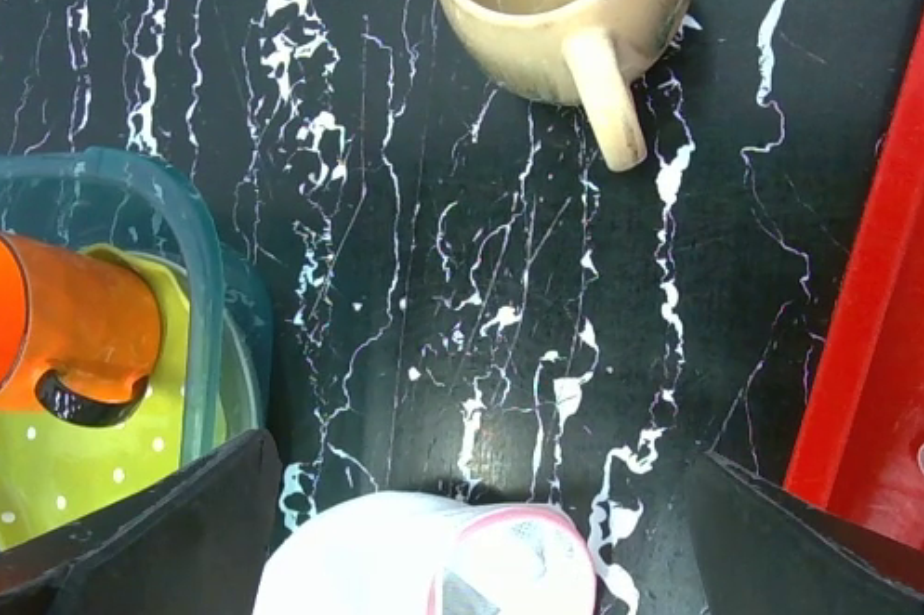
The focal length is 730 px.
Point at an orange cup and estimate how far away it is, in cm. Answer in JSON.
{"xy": [21, 324], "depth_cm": 35.6}
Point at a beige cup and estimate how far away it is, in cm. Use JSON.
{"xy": [567, 8], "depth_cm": 25.5}
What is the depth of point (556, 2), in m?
0.332
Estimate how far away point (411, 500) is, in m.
0.326
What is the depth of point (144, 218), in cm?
43.7
